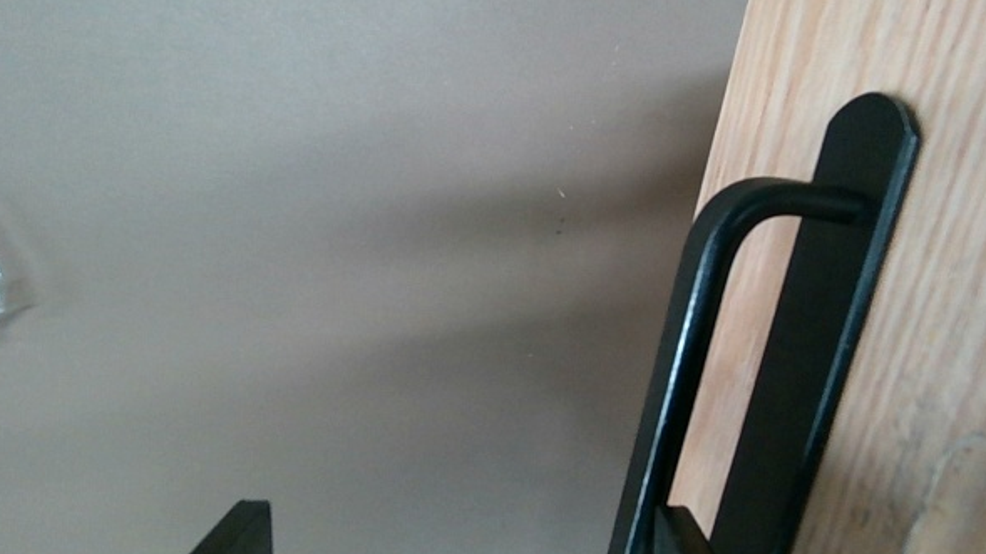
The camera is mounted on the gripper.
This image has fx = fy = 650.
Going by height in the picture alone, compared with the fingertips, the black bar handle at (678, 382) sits higher.
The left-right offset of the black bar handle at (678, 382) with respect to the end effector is 5.0 cm right.
